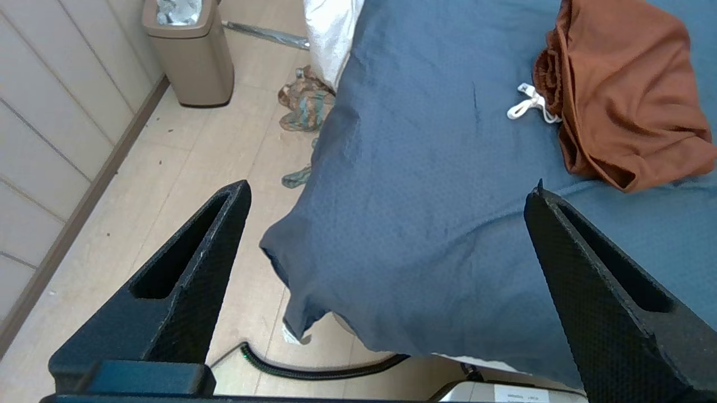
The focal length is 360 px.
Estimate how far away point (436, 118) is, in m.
0.454
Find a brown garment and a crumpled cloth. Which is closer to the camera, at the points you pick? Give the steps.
Brown garment: at (621, 95), depth: about 45.2 cm
Crumpled cloth: at (305, 103), depth: about 101.2 cm
Comparison: 45.2 < 101.2
Answer: brown garment
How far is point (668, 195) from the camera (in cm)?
46.8
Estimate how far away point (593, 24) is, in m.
0.461
